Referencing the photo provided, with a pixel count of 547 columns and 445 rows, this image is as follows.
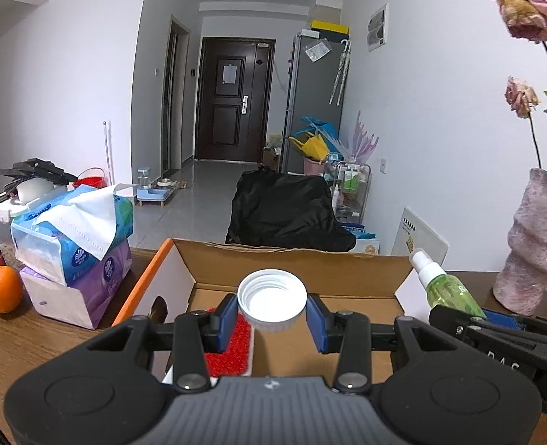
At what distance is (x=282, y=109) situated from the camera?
169.04 inches

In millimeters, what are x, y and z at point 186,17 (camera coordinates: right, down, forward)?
(-1196, -2859, 2912)

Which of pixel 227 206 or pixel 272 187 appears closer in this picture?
pixel 272 187

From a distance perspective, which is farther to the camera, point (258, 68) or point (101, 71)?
point (258, 68)

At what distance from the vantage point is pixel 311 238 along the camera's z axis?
1.325 meters

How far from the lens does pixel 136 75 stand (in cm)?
207.9

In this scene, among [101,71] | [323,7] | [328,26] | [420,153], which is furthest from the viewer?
[323,7]

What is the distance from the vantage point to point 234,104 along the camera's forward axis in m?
4.219

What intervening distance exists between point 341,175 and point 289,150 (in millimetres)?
1179

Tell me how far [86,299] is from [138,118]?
2.637 m

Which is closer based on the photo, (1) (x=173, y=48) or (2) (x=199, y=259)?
(2) (x=199, y=259)

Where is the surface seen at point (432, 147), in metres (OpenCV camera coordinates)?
(0.735, -0.354, 1.094)

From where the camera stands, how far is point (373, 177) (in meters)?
1.800

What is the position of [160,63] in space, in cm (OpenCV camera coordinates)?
(-127.1, -181.9, 257.0)

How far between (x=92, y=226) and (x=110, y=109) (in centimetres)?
251.5

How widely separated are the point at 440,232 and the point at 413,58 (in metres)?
0.988

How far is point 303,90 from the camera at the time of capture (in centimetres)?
257.9

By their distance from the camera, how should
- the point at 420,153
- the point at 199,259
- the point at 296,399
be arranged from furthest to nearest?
the point at 420,153 > the point at 199,259 > the point at 296,399

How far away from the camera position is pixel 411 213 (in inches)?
49.45

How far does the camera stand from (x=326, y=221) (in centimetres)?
135.6

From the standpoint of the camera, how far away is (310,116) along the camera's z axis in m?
2.692

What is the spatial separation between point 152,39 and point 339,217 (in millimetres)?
2540

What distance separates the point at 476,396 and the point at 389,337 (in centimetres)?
5.3
